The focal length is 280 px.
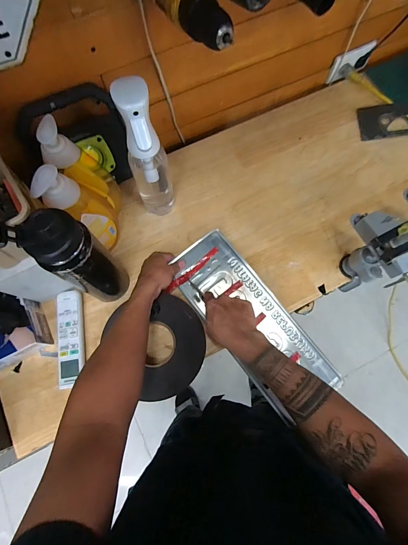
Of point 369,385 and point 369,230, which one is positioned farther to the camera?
point 369,385

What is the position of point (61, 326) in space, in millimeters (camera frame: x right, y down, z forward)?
(-269, 101, 533)

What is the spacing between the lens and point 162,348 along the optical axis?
1.771 feet

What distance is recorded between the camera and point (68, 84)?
0.487 meters

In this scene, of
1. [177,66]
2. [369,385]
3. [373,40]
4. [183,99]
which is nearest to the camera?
[177,66]

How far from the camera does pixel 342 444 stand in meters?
0.327

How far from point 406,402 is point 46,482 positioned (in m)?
1.525

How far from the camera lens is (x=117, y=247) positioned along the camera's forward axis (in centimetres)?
58.6

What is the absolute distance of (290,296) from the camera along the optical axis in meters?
0.570

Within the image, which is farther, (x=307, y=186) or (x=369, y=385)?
(x=369, y=385)

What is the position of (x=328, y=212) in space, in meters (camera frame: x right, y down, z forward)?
(0.277, -0.133, 0.627)

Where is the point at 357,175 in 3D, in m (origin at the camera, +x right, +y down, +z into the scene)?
(0.355, -0.225, 0.655)

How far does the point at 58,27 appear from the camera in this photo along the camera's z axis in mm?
413

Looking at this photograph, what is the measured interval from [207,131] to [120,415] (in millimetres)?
690

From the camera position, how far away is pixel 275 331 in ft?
1.798

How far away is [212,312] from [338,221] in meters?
0.374

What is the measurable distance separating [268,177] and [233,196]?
0.322 feet

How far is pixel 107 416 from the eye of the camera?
1.024 ft

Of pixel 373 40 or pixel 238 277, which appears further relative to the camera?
pixel 373 40

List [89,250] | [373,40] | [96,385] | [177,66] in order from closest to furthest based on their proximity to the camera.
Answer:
[96,385] < [89,250] < [177,66] < [373,40]

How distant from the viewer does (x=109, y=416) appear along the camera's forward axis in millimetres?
313

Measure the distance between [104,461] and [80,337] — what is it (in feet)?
1.000

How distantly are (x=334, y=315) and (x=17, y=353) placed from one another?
123.1 cm
